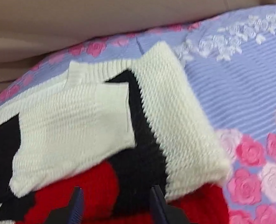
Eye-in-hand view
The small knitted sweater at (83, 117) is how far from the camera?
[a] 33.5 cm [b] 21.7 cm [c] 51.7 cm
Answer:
b
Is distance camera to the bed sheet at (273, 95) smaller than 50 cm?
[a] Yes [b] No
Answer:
a
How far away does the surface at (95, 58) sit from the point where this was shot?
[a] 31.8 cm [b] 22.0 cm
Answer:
a
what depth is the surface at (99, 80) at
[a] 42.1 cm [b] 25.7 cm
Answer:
b
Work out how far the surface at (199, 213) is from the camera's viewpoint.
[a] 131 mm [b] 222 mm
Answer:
a
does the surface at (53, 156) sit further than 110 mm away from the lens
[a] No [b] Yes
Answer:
b
